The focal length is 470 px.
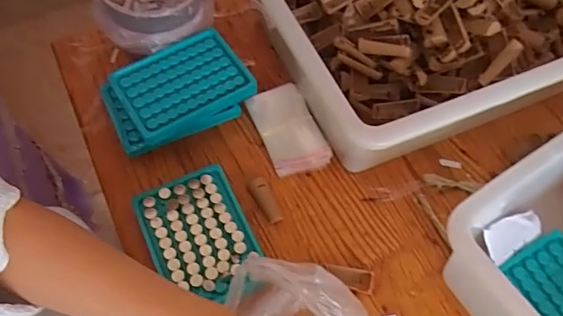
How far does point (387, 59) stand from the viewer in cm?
46.6

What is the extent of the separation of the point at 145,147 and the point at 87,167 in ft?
2.113

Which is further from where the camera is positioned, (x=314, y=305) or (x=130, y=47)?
(x=130, y=47)

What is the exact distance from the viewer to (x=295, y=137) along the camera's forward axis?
1.683 ft

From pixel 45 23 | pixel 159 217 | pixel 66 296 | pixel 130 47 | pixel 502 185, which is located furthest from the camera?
pixel 45 23

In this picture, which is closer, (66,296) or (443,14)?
(66,296)

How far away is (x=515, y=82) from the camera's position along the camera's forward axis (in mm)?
408

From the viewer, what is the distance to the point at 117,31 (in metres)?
0.510

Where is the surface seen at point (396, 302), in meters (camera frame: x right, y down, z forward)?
(0.107, 0.136, 0.438)

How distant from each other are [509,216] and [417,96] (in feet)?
0.480

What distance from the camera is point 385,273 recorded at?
453 mm

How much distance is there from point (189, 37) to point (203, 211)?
0.197 meters

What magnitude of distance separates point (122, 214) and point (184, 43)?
19.7 centimetres

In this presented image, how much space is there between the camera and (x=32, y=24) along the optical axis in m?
1.211

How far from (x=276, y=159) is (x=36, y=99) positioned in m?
0.985

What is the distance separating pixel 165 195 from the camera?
0.461m

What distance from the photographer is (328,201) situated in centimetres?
48.7

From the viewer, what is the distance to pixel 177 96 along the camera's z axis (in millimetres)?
488

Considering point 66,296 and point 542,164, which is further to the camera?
point 542,164

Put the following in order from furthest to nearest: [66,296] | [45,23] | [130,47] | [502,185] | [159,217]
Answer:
[45,23]
[130,47]
[159,217]
[502,185]
[66,296]

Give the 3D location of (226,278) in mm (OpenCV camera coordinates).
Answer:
(-50, 109, 424)

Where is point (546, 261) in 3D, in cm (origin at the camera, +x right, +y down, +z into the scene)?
(24.6, 9.6, 43.9)

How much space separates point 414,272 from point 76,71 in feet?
1.444
